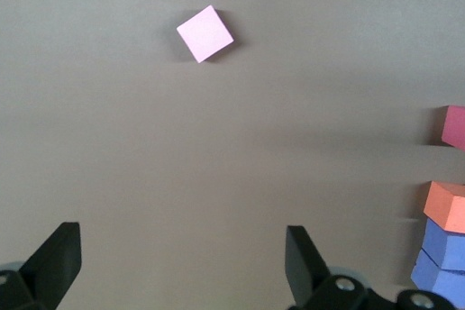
Input: If I nudge the pink block located at (205, 35) closer to the orange block located at (458, 207), which way does it travel in the photo, right or left?
Output: Right
Input: To slide the pink block located at (205, 35) until it touches the orange block located at (458, 207), which way, right or left, must the pink block located at (205, 35) be pushed as seen in the image?
Output: Right
Input: Viewing this photo on a small screen that starts at the top and scrolls down, which of the orange block located at (458, 207) or the pink block located at (205, 35) comes into view last?
Output: The orange block
